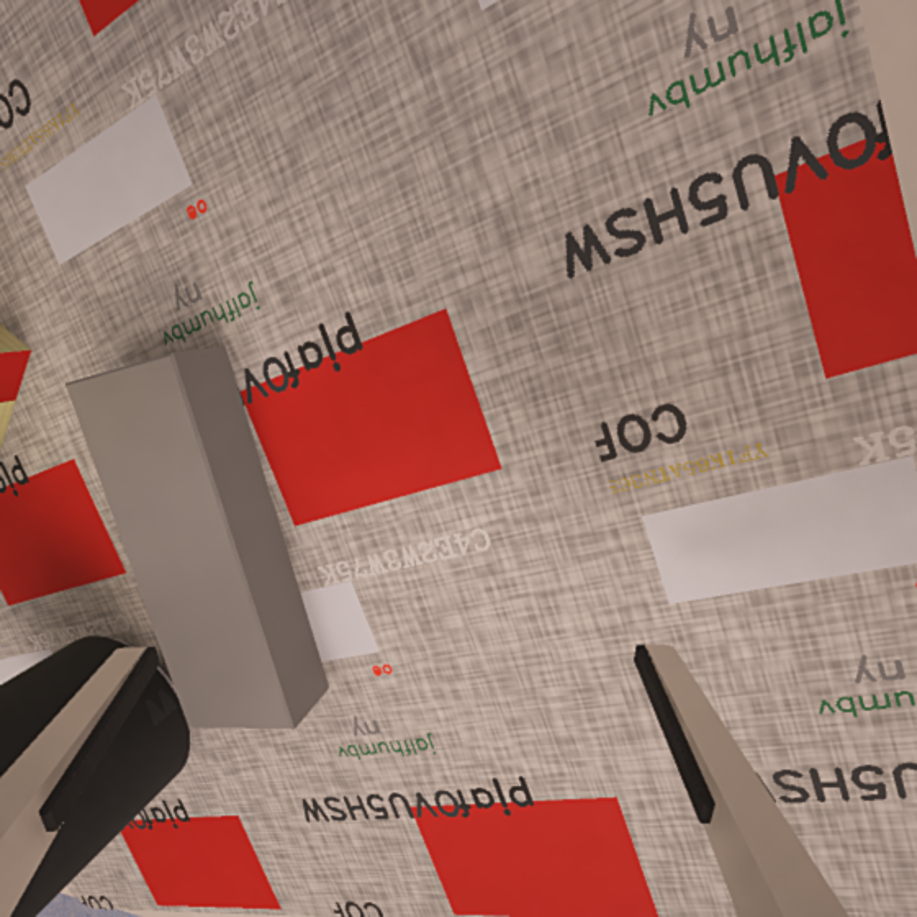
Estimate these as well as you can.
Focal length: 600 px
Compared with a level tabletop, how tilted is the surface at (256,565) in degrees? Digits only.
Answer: 90
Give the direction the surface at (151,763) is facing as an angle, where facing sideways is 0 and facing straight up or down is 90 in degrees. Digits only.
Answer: 0
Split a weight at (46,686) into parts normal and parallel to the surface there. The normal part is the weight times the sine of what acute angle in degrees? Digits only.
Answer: 0
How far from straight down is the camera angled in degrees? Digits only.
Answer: 24
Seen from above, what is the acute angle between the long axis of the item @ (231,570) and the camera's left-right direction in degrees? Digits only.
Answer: 76
